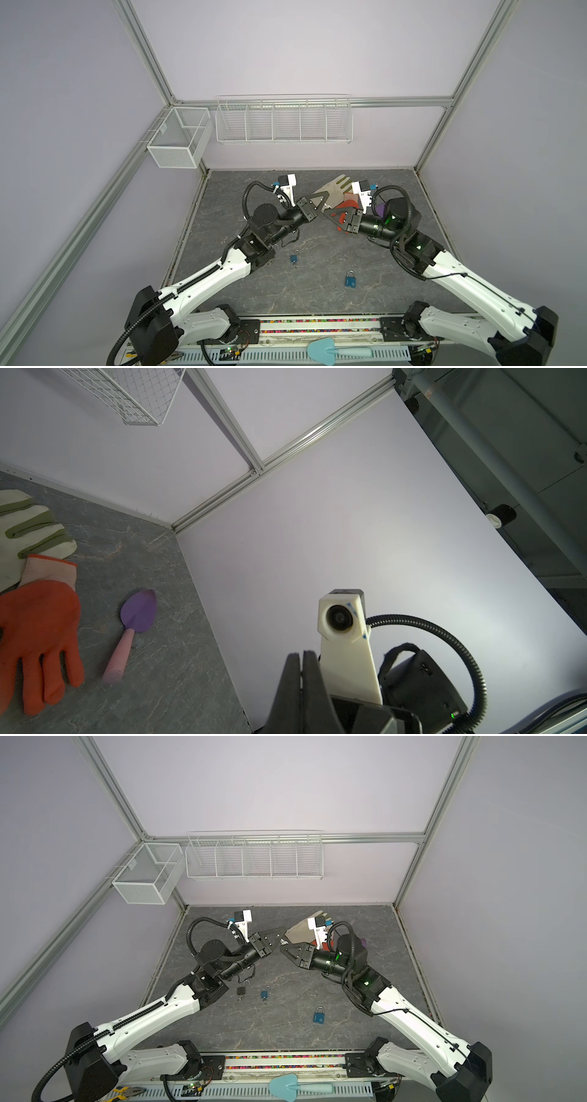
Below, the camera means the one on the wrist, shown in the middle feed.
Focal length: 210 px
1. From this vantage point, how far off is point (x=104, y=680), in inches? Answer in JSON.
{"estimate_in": 13.0}
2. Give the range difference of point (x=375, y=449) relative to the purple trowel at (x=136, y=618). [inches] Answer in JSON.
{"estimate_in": 11.1}
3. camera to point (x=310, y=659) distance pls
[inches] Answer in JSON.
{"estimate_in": 3.3}
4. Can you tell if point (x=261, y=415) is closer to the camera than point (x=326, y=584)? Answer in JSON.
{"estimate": true}
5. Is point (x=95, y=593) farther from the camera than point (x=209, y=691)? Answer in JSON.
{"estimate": false}
